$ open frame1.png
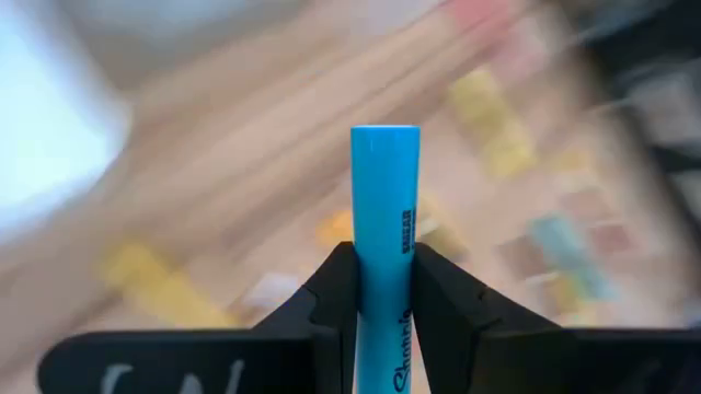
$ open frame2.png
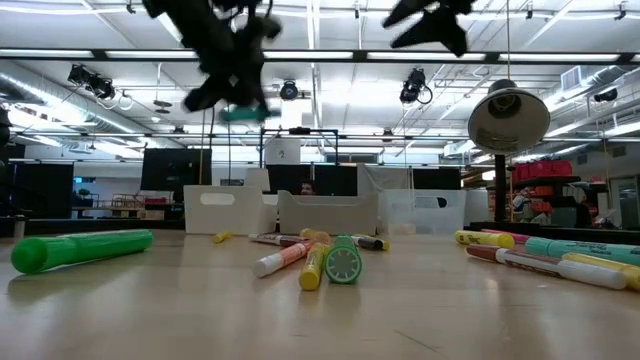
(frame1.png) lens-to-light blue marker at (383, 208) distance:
0.09 metres
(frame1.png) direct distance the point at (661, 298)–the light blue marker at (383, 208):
0.61 metres
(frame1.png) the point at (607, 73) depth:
0.50 metres
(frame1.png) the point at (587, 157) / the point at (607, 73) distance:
0.13 metres
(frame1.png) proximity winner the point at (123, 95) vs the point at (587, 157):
the point at (123, 95)
